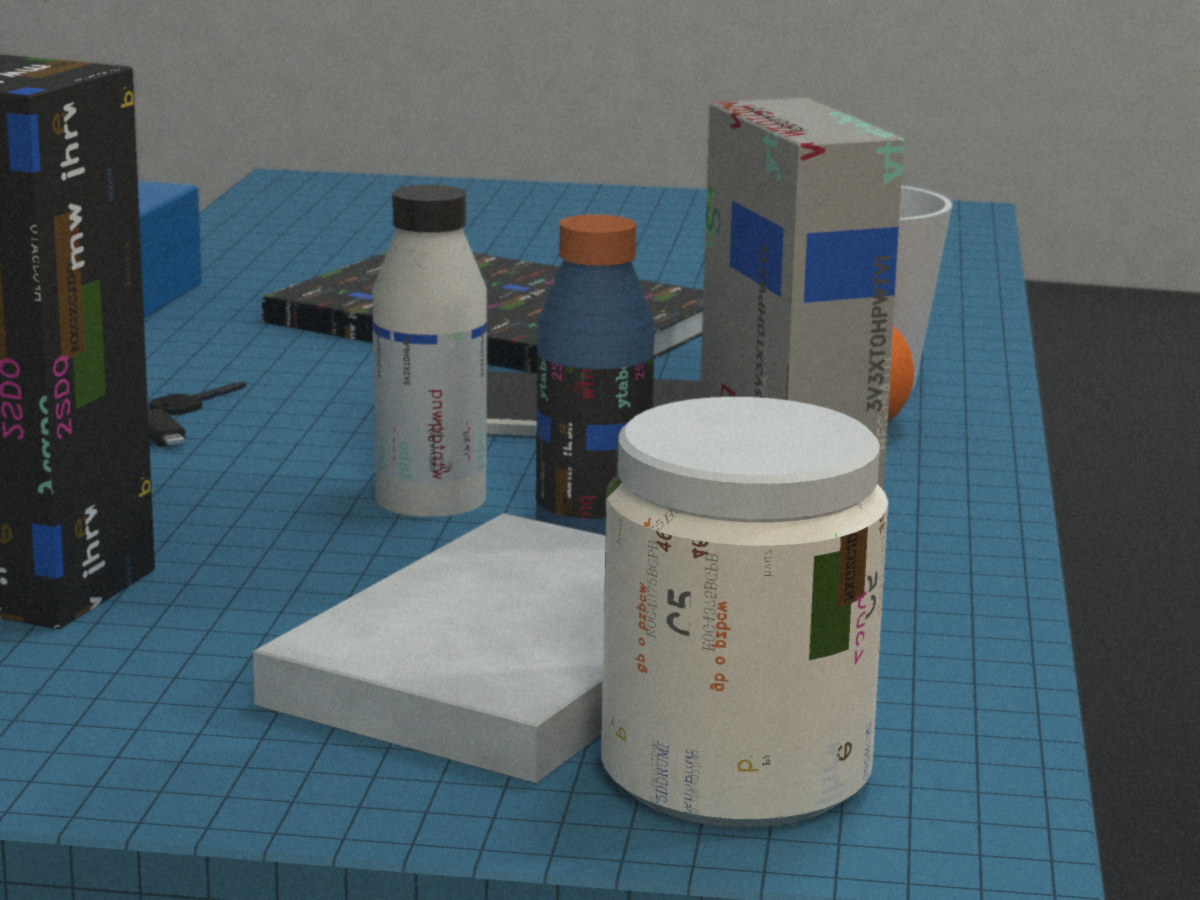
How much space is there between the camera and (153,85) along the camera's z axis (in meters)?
4.185

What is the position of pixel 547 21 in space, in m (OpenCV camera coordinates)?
(-0.086, -0.702, 3.994)

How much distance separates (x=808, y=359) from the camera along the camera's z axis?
35.51 inches

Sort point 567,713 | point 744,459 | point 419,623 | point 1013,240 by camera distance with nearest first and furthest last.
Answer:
point 744,459 → point 567,713 → point 419,623 → point 1013,240

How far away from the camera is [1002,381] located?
1.203 meters

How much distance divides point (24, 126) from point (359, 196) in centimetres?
73.9

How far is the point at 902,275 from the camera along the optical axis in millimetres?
1148

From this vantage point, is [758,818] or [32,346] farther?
[32,346]

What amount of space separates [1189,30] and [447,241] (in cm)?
300.6

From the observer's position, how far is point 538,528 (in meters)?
0.936

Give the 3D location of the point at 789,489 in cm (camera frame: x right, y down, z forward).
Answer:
(5.6, 1.2, 71.4)

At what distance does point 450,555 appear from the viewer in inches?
35.71

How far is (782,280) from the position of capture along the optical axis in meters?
0.898

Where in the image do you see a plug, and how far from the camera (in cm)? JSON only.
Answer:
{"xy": [164, 429], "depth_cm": 108.4}

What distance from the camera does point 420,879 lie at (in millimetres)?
724

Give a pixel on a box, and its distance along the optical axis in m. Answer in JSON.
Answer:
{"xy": [460, 652], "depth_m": 0.822}

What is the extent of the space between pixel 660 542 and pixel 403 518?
29.7cm

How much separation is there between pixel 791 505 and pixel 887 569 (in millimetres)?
252

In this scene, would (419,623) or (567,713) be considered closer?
(567,713)
